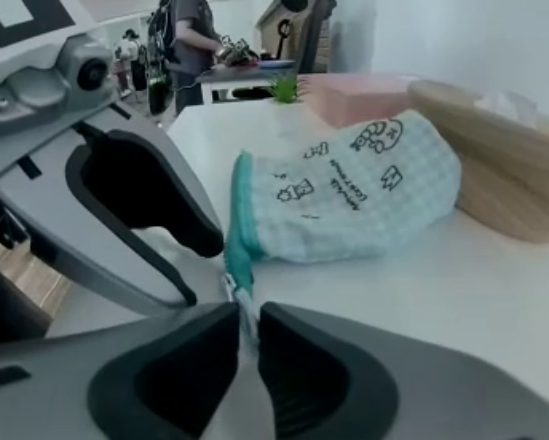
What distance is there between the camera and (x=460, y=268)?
0.15 metres

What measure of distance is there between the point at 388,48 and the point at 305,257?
0.68 meters

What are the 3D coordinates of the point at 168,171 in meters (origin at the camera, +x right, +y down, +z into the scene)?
(-0.060, -0.027, 0.125)

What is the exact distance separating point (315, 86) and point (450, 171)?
0.31 metres

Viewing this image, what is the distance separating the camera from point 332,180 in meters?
0.19

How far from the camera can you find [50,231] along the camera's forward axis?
0.227 ft

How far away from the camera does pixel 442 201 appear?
0.16 m

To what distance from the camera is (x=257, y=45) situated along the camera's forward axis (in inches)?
151.14

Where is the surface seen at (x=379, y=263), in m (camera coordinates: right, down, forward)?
(0.068, 0.030, 0.153)

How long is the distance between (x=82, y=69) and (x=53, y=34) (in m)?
0.02

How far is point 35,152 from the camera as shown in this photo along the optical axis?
0.07m

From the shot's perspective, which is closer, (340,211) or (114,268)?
(114,268)

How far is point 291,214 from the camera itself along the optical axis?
0.17 meters

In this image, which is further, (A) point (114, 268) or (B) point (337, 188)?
(B) point (337, 188)

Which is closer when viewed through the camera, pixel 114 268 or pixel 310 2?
pixel 114 268

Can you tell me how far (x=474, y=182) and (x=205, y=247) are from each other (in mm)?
214

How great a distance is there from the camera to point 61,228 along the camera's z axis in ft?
0.24

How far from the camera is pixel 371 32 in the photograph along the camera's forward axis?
0.52 metres

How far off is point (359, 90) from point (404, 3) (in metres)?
0.47

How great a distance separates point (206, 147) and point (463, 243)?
29.6 centimetres

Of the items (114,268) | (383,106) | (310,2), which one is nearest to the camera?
(114,268)

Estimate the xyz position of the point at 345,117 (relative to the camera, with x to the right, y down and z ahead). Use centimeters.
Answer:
(10.4, -14.5, 32.0)

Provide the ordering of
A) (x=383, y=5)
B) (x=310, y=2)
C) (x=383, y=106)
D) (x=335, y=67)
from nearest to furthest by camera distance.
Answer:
(x=383, y=106) → (x=383, y=5) → (x=310, y=2) → (x=335, y=67)
